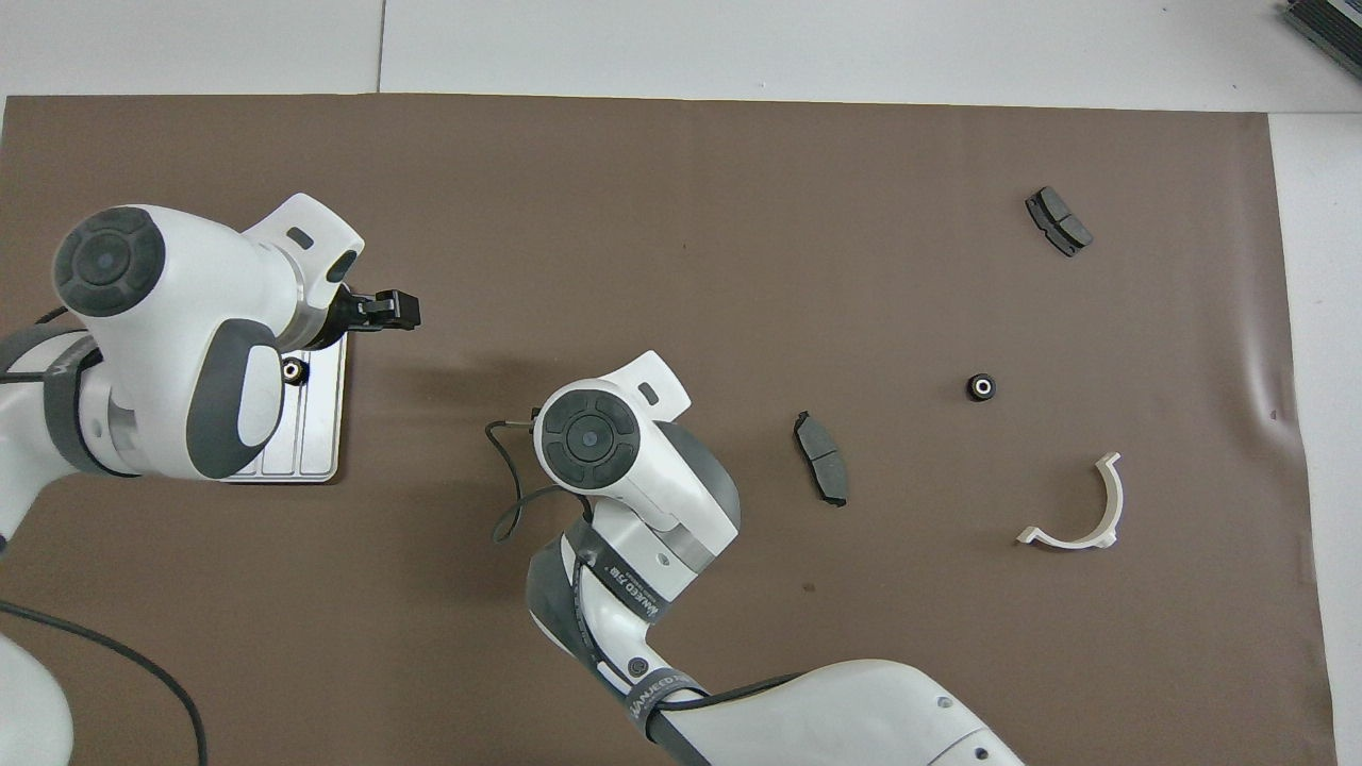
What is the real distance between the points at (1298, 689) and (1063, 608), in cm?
28.1
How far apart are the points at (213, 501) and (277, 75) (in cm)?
54.2
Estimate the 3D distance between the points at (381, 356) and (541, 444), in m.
0.46
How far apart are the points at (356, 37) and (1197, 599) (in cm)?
124.1
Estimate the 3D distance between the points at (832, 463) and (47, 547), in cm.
91.9
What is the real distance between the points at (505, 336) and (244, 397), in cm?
41.1
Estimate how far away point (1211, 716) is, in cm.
82.7
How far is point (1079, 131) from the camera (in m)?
0.93
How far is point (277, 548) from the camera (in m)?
0.84
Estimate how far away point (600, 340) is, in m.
0.89
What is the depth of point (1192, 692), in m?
0.84
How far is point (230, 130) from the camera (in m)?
0.93
